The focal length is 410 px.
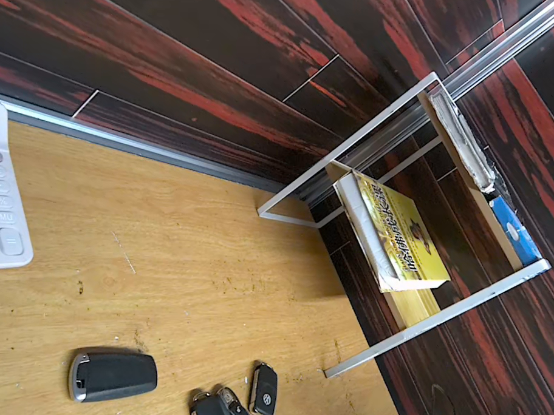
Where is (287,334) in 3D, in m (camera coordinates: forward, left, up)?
(0.621, -0.019, -0.187)

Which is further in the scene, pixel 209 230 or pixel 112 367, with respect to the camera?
pixel 209 230

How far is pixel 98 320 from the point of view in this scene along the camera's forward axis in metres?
0.416

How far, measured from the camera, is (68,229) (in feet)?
1.477

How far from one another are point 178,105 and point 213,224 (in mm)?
162

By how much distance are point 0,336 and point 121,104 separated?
31.5 centimetres

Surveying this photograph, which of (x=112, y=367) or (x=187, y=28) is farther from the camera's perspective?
(x=187, y=28)

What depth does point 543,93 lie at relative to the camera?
0.702 metres

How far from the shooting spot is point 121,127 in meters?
0.610

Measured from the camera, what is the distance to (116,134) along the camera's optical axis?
0.573 metres

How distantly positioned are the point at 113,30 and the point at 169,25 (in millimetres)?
58

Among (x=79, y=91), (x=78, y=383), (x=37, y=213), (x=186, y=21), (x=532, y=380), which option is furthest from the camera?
(x=532, y=380)

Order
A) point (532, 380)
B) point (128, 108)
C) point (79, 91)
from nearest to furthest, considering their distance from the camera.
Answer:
point (79, 91), point (128, 108), point (532, 380)

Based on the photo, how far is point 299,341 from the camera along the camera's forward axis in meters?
0.634

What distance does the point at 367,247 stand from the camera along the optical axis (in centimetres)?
56.1

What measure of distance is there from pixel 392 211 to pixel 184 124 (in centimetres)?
34.8

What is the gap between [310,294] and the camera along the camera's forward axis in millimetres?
734

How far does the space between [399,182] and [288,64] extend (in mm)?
357

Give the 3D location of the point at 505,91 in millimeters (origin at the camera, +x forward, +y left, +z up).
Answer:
(744, -432, 203)

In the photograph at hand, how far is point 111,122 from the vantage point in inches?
23.36

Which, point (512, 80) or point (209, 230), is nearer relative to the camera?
point (209, 230)

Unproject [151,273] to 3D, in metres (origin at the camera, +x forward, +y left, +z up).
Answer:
(0.494, 0.142, -0.075)

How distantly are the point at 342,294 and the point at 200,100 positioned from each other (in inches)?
17.75
